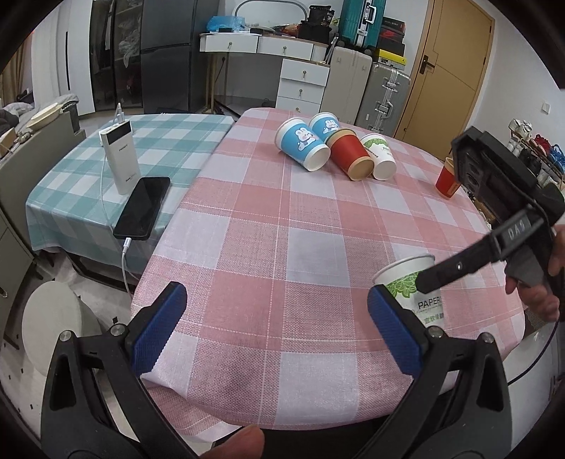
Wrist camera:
Query: Measure how far the phone at x=143, y=206 and the surface at x=242, y=372 are from each other.
Result: Best guess: 349 mm.
Query: Depth reading at the phone at x=143, y=206?
Result: Roughly 362 mm.
Query: How much depth separates the surface at x=205, y=333 from the surface at x=445, y=158?
Result: 1914 mm.
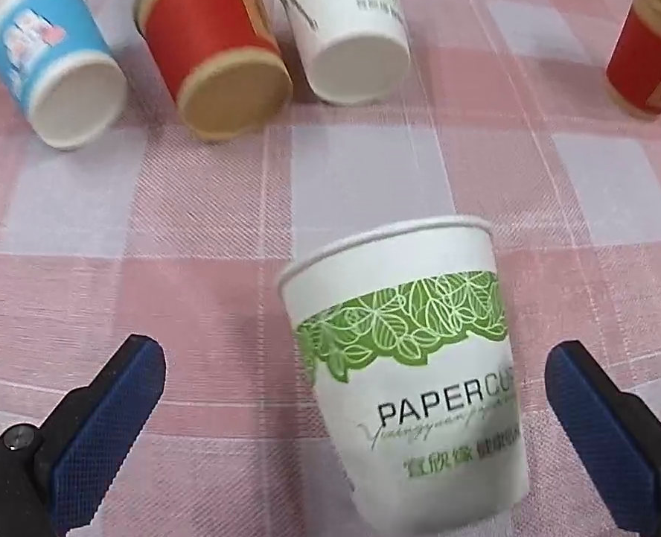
Query: Measure how far the surface at x=650, y=89 and the surface at x=155, y=188 are from each other.
Result: Best guess: 306 mm.
Query: Depth reading at the surface at x=145, y=495?
Result: Roughly 147 mm.
